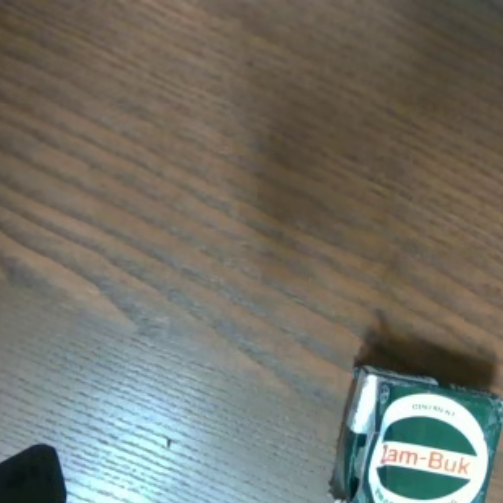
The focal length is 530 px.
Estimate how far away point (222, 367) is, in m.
0.237
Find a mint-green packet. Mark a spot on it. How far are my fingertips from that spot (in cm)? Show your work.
Where the fingertips would meet: pixel (308, 477), depth ~ 9.5 cm
Mint-green packet: pixel (422, 427), depth ~ 21.7 cm
Ahead = object depth - fingertip depth = 21.7 - 9.5 = 12.2 cm
Right of the fingertips ~ 4.6 cm
Down from the fingertips ~ 2.2 cm
Straight-line distance = sqrt(ahead**2 + right**2 + down**2) = sqrt(12.2**2 + 4.6**2 + 2.2**2) = 13.2 cm
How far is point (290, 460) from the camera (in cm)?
24.1
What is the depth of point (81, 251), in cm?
22.9
